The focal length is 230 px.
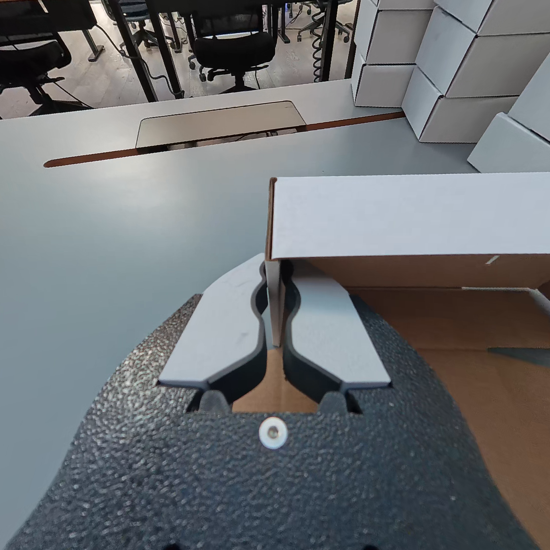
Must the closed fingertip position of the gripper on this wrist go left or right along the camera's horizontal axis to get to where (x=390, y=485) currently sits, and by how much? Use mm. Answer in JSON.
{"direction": "right", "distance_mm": 21}

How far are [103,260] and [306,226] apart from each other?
0.216 m

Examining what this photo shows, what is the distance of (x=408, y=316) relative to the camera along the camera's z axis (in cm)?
17.9

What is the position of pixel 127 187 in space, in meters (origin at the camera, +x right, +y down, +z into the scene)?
(-0.180, -0.107, 0.282)

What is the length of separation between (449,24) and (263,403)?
42.5 centimetres

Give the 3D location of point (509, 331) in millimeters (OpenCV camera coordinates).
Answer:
(173, 42, 170)

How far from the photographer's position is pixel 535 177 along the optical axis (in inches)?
4.32

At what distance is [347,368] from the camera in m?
0.066

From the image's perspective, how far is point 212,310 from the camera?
0.086 m

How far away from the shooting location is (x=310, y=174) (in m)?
0.286

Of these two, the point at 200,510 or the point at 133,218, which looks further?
the point at 133,218

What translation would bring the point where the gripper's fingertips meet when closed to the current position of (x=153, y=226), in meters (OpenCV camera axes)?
(-0.127, -0.040, 0.100)

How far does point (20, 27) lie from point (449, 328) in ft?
6.541

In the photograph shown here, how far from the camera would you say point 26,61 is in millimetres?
1382

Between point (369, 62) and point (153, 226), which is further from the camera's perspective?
point (369, 62)

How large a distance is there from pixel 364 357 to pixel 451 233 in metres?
0.064

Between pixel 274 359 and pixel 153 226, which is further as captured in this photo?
pixel 153 226

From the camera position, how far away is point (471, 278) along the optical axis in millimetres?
175

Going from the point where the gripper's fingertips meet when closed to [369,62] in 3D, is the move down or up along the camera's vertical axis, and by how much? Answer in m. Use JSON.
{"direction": "up", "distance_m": 0.300}

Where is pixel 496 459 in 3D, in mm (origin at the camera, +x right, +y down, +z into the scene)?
(125, 104, 130)

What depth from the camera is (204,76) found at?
7.846 feet

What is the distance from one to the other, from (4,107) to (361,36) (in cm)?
339.8

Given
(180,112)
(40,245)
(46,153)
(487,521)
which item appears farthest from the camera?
(180,112)

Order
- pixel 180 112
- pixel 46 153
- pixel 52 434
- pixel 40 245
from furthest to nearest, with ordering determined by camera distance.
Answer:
pixel 180 112 → pixel 46 153 → pixel 40 245 → pixel 52 434

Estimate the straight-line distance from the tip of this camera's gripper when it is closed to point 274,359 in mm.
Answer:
74

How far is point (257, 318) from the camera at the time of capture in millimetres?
82

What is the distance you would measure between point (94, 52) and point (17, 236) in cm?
426.5
